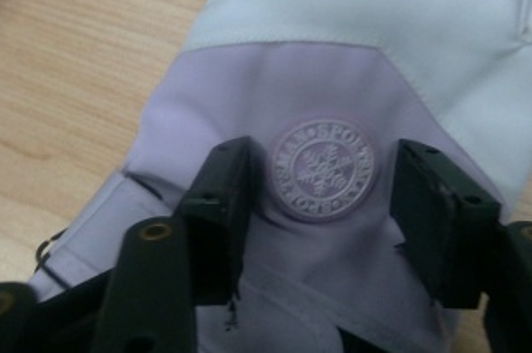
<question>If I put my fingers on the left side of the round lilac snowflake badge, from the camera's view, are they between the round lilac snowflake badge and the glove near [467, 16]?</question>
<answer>No.</answer>
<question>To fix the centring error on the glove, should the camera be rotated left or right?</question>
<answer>Right.</answer>
